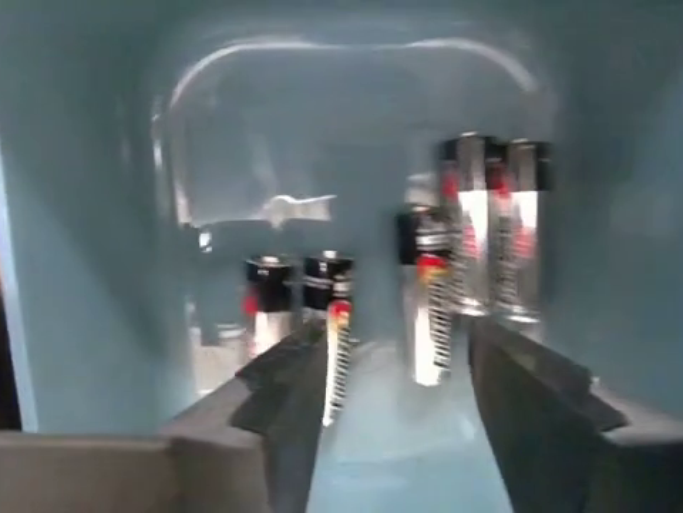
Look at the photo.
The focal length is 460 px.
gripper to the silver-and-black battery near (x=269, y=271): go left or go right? Left
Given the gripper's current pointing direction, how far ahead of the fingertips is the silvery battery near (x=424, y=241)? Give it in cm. 2.8 cm
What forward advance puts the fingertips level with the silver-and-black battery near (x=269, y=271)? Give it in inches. 1.2 in
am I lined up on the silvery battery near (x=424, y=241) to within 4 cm Yes
